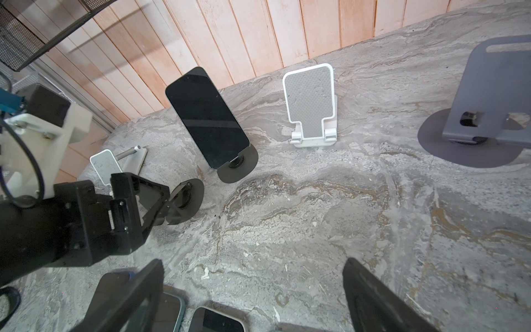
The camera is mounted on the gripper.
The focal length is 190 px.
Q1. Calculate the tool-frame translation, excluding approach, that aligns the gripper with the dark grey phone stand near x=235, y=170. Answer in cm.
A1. left 2.7 centimeters; down 7.2 centimeters

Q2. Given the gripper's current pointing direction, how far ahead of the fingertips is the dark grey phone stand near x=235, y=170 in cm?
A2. 23.0 centimeters

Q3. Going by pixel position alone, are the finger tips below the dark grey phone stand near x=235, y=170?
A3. yes

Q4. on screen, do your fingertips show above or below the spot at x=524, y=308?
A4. above

